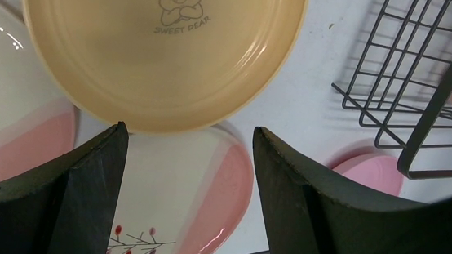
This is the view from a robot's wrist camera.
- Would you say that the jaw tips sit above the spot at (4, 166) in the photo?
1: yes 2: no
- 1
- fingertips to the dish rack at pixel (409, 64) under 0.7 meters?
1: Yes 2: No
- 1
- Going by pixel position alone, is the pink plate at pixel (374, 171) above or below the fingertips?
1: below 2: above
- 1
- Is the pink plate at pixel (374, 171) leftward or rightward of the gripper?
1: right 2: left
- 1
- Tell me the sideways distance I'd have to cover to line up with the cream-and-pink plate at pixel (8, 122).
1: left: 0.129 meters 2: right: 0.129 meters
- 1
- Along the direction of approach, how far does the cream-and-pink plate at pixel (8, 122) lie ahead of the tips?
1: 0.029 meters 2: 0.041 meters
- 2
